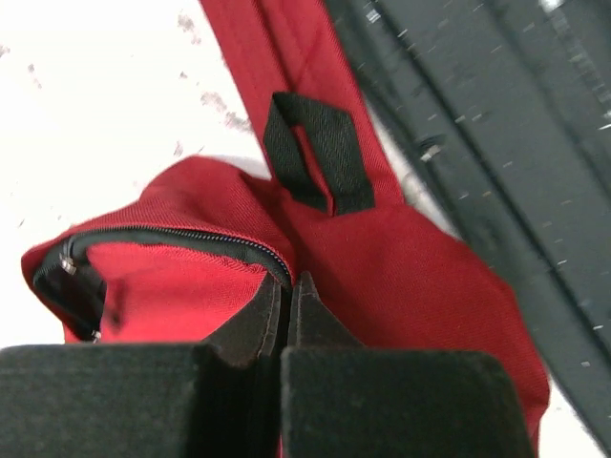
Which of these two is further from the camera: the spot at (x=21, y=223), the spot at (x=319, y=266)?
The spot at (x=21, y=223)
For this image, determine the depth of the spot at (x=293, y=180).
9.2 inches
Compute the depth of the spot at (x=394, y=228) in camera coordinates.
8.7 inches
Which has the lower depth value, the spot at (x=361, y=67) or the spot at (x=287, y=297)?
The spot at (x=287, y=297)
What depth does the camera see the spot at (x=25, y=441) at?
1.2 inches
